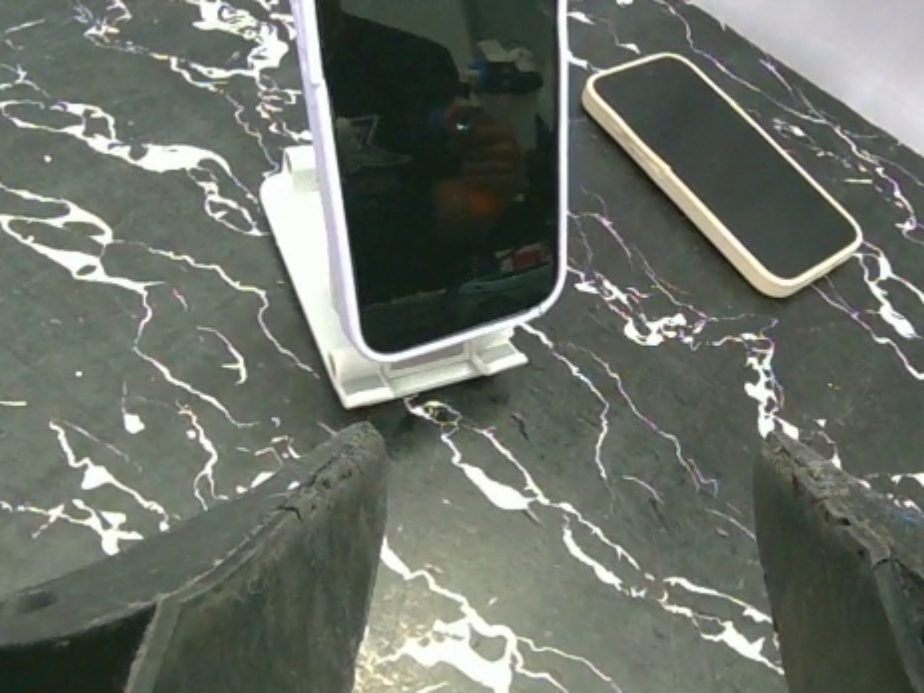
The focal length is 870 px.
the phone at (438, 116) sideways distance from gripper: 4 cm to the left.
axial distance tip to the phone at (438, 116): 11 cm.
